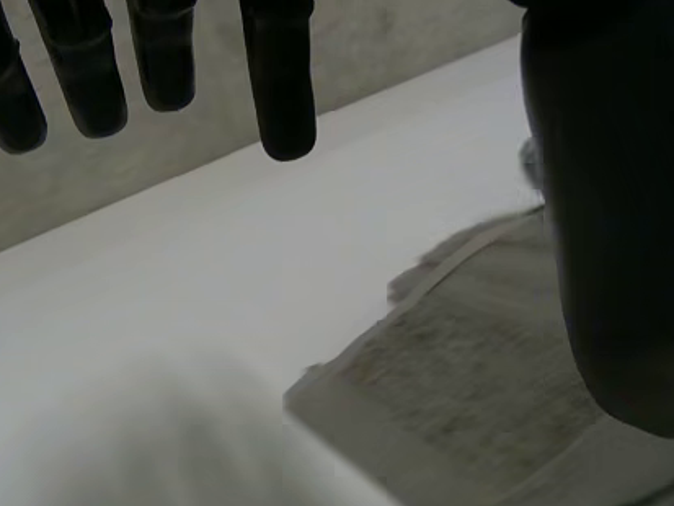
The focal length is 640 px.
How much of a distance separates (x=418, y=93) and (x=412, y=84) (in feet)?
0.180

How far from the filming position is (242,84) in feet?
2.210

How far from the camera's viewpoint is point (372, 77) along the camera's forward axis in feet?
2.487

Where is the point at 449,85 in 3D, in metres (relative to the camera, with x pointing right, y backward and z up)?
(0.116, -0.694, 0.174)

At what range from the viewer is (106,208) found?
0.606 m

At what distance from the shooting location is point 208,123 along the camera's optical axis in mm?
662

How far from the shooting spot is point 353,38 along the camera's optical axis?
0.734 m

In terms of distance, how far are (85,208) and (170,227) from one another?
168 mm

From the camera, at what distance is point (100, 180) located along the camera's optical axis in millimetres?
614

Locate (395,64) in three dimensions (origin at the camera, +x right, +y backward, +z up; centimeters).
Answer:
(6.7, -77.1, 21.9)

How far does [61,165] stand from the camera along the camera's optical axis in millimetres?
592

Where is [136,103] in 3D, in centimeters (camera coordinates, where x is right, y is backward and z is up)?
(-19.5, -61.7, 14.5)

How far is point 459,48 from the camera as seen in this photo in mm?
816

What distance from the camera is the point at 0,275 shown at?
0.496 meters

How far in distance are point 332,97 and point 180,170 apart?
0.641 ft
